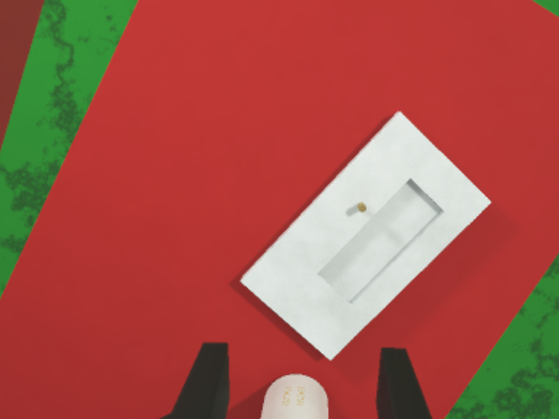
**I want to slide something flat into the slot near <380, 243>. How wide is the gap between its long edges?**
0.037m

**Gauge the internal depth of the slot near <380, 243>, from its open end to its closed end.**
0.007m

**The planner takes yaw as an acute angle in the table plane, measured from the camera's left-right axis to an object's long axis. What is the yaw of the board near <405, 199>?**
48 deg

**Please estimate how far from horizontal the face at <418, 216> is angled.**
0 deg

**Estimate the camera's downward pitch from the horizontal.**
80 deg

